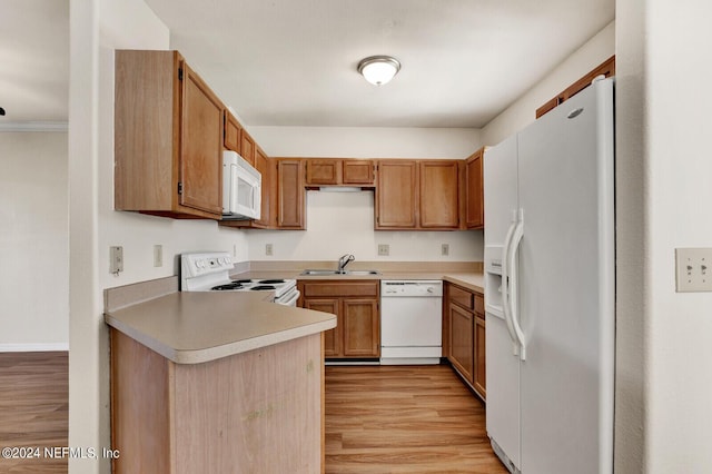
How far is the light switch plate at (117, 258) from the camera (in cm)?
146.1
